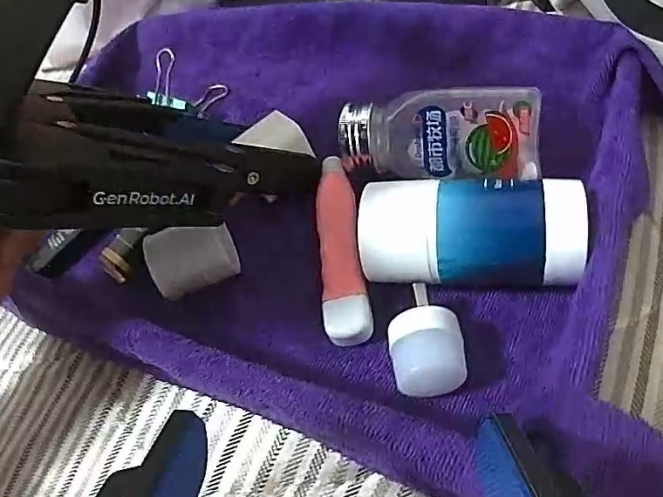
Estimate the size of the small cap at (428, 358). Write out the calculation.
Real size ≈ 2.8 cm
Edges: (420, 306), (434, 396)
Size in pixels = √((434 − 420)² + (396 − 306)²) = 91 px
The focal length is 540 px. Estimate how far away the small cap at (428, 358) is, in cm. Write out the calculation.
Depth = focal length × real size / size in pixels = 540 × 2.8 / 91 = 16.6 cm
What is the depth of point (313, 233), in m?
0.223
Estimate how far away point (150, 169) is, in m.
0.141
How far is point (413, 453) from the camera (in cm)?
13.1
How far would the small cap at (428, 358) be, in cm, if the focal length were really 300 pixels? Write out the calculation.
Depth = focal length × real size / size in pixels = 300 × 2.8 / 91 = 9.2 cm
